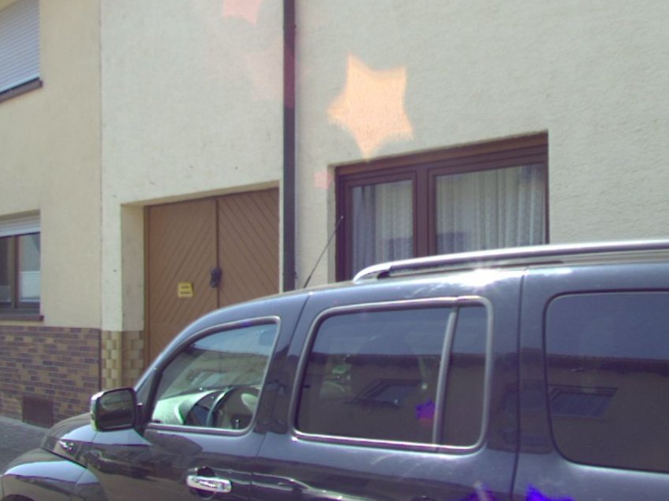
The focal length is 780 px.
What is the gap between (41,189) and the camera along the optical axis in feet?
31.5

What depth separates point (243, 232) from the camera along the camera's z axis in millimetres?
7434

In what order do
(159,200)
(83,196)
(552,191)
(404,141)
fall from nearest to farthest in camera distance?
(552,191) < (404,141) < (159,200) < (83,196)

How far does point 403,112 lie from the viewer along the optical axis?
578 centimetres

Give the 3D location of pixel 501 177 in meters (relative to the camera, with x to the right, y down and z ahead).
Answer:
(1.23, -0.52, 5.74)

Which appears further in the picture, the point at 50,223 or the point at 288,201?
the point at 50,223

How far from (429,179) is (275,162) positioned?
1496 millimetres

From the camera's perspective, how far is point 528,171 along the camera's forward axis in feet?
18.0

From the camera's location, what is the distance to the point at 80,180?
898 centimetres

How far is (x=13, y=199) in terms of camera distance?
10.1 m

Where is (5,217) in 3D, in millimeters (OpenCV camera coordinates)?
(-4321, -415, 10578)

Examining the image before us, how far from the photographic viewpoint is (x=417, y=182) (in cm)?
584

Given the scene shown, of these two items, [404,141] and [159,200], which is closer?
[404,141]

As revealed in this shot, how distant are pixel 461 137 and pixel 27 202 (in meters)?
6.39

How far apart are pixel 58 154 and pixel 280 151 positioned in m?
3.79

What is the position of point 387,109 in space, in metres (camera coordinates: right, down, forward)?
(0.40, -1.02, 5.86)

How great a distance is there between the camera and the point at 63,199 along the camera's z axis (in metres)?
9.24

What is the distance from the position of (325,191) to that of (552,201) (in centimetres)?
193

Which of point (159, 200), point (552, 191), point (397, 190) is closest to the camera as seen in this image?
point (552, 191)

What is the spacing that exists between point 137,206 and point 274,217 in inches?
83.9

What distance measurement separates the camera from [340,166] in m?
6.35

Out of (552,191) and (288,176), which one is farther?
(288,176)

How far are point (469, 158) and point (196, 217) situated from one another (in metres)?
3.34
